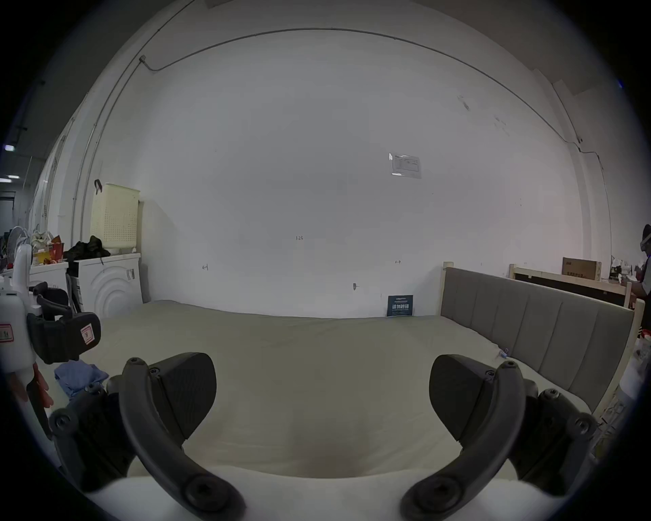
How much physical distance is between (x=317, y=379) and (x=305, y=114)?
1.447 metres

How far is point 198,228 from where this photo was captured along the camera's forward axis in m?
1.096

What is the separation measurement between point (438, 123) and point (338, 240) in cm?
123.6

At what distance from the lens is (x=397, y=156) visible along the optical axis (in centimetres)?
109.1

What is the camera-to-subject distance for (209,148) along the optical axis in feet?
3.427

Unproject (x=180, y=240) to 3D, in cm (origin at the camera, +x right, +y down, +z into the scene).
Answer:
(-101.5, -13.9, 109.8)

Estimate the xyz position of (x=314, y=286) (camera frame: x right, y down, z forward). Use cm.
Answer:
(-6.5, 15.4, 114.1)

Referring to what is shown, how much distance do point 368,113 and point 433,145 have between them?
0.518 metres

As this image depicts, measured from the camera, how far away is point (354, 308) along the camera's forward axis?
115.9 cm

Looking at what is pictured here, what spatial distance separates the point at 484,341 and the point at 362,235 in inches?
33.84

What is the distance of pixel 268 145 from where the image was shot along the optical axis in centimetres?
106.0

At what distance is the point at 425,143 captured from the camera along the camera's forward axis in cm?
108.4

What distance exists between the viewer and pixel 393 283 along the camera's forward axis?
3.789 feet

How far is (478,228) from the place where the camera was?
1.145m

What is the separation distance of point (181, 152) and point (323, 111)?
1.097 m

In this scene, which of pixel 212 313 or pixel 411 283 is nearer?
pixel 212 313

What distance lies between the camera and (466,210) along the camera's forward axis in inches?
44.55

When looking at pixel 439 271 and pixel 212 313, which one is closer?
pixel 212 313

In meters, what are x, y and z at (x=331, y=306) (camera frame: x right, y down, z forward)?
(0.037, 0.279, 1.153)

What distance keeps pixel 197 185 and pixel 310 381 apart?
1.339 m
